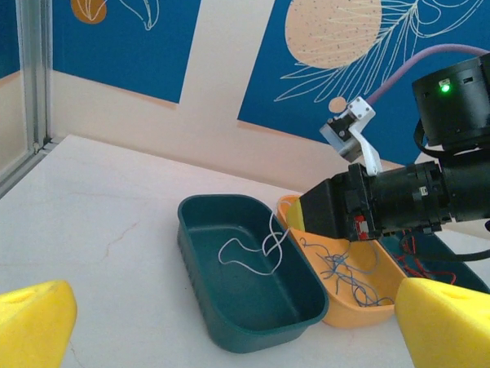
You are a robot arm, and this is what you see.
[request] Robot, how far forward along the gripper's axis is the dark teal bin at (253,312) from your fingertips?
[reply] 0.246 m.
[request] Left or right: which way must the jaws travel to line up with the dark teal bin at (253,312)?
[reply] Right.
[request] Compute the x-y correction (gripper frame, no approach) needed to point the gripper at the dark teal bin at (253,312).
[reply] 0.030 m to the right, 0.286 m down.
